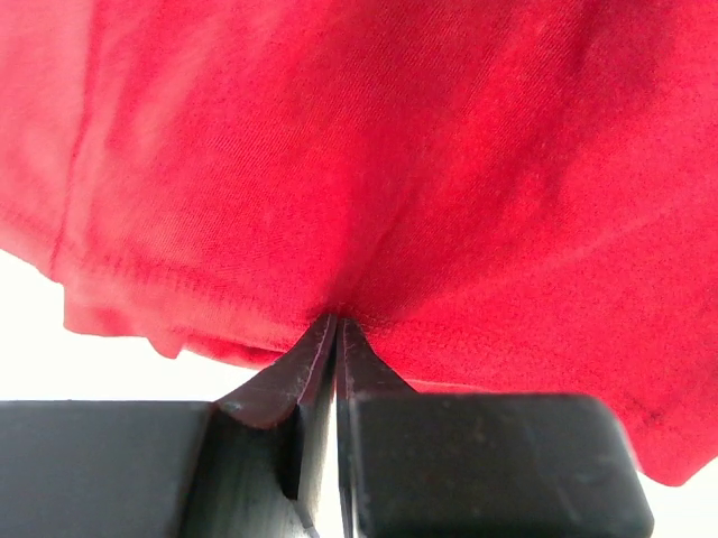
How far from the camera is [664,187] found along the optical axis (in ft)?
0.346

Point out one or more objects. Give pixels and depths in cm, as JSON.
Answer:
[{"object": "t-shirt", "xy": [370, 168], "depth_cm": 11.2}]

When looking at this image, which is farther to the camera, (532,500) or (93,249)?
(93,249)

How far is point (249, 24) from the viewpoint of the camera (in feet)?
0.311

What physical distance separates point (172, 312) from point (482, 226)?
0.102m

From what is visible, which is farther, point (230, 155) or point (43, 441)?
point (230, 155)

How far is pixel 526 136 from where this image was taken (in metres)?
0.105

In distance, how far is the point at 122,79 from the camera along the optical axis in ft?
0.345

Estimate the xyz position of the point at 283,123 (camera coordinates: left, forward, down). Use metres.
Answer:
(0.018, 0.108, -0.037)

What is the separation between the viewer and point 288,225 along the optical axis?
12.4 centimetres

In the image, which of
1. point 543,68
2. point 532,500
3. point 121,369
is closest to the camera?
point 532,500

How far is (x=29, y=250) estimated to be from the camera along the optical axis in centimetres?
13.8

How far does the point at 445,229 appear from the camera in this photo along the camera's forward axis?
0.392 feet

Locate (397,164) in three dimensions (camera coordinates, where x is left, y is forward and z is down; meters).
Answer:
(-0.011, 0.111, -0.028)

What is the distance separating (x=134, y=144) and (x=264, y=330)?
6.8 centimetres

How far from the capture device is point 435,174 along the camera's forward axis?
112 millimetres

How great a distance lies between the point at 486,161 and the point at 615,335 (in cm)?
7.2

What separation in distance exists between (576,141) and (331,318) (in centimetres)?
8.4
